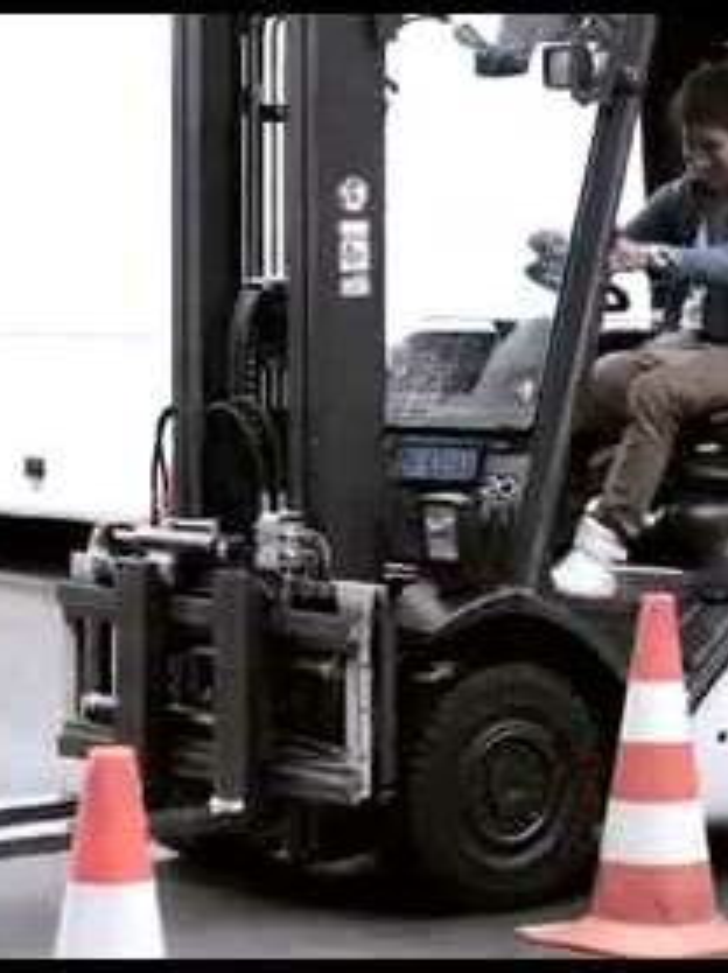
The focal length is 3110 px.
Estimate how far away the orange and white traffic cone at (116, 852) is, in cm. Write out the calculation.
Opposite edges: (109, 745), (109, 958)
Real span: about 39.2 cm
Apparent span = 958 - 745 = 213 px
Distance = focal length * real span / apparent span = 3110 * 39.2 / 213 = 572.4 cm
